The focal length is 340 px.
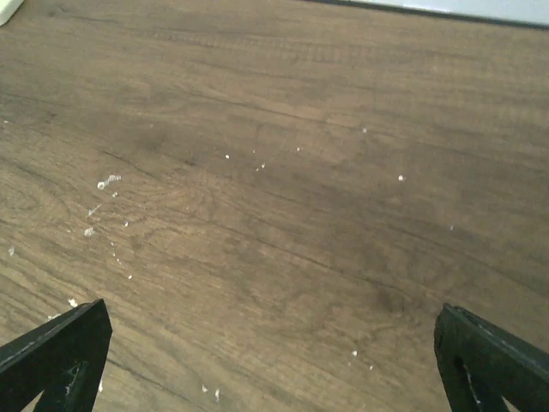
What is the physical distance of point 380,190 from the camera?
25.4 cm

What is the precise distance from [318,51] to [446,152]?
0.165 meters

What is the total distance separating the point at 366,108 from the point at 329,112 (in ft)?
0.107

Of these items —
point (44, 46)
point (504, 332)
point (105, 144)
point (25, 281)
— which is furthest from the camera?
point (44, 46)

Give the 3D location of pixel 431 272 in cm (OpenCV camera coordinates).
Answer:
(10.5, 4.4, 22.0)

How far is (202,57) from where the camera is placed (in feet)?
1.162

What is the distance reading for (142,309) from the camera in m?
0.230

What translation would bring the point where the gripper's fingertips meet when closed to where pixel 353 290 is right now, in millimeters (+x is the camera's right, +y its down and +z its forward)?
(52, 21, 125)

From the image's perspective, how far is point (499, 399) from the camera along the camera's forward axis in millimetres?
78

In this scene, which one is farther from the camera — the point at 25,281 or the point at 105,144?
the point at 105,144

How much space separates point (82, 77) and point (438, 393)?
424mm

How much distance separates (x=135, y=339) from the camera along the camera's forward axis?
22.1cm

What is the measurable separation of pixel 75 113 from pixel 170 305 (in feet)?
0.755

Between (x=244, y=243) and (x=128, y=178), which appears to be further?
(x=128, y=178)

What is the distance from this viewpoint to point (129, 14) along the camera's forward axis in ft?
1.344

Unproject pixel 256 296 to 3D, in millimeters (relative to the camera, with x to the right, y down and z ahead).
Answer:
(-11, 61, 226)

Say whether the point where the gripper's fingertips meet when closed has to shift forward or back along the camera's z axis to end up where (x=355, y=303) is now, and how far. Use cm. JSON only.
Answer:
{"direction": "forward", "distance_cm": 12.1}

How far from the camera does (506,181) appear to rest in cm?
24.6

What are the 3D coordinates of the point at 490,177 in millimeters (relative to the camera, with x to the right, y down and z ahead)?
(164, -22, 250)

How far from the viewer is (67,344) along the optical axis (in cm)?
7.6

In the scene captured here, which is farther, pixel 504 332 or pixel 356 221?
pixel 356 221

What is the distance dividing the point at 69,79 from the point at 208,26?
164 mm

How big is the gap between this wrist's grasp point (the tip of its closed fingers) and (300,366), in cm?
12.5

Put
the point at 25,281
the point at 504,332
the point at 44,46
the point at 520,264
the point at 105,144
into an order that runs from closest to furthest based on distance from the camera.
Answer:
the point at 504,332
the point at 520,264
the point at 25,281
the point at 105,144
the point at 44,46

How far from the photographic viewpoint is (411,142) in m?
0.273

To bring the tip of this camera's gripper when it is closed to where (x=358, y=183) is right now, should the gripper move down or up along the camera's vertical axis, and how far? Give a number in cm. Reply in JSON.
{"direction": "up", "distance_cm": 5.2}

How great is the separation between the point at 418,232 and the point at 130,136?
10.21 inches
